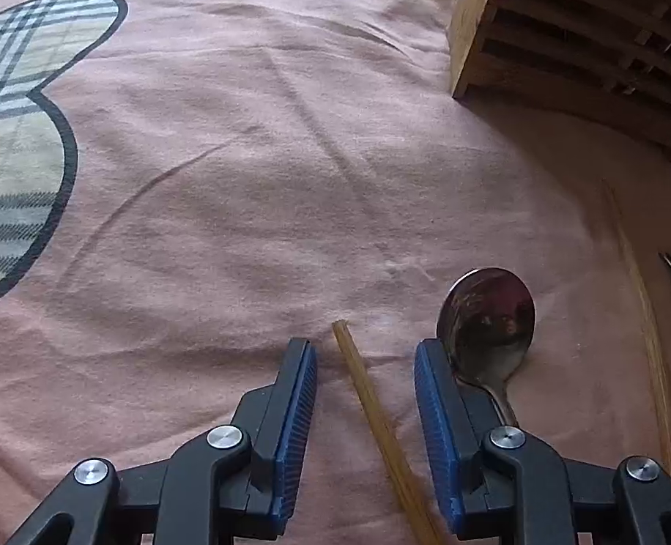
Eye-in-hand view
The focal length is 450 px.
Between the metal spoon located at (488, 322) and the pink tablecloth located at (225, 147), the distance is 10.6 centimeters.
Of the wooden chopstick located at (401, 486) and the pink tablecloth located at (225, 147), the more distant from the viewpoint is the pink tablecloth.
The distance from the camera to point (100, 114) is 15.5 centimeters.
